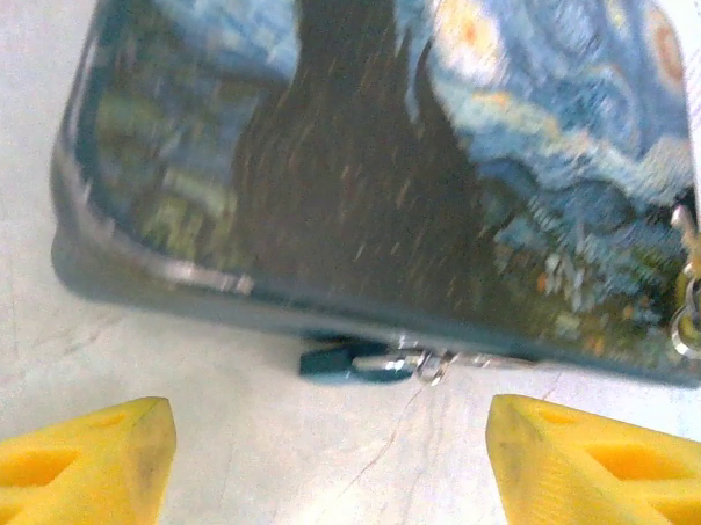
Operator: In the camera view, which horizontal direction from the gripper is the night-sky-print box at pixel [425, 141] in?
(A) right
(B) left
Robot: A
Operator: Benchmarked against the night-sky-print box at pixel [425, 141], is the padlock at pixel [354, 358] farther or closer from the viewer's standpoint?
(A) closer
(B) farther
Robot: B
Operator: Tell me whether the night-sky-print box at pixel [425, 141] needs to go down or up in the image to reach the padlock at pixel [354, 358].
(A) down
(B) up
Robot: A
